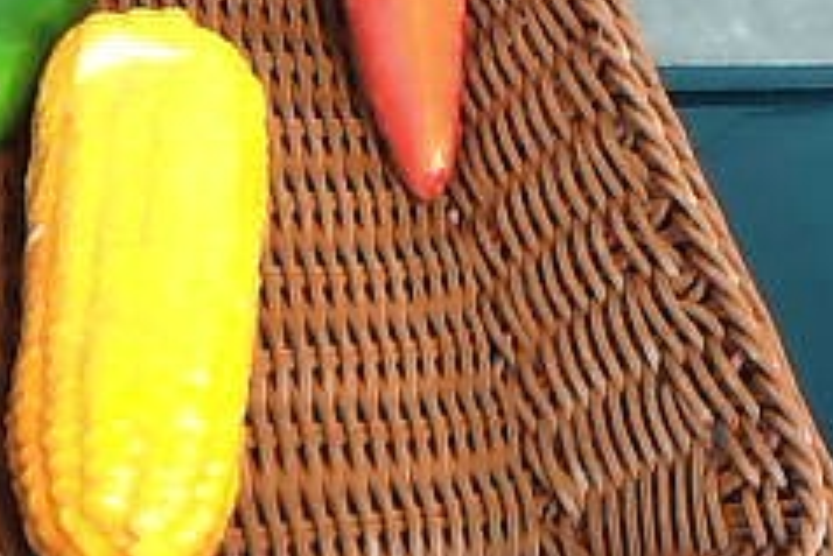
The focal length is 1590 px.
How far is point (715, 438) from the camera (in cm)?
34.9
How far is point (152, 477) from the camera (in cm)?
28.3
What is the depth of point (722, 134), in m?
0.482
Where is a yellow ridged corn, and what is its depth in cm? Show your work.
Pixel: (148, 169)
Opposite edges: (25, 310), (252, 327)
Size in the image = √((252 − 25)² + (327 − 310)²) = 228 px
True size ≈ 4.1 cm
Distance from the camera = focal length × true size / size in the image = 1590 × 4.1 / 228 = 28.6 cm
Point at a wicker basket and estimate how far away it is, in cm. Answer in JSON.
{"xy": [537, 459], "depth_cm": 37.4}
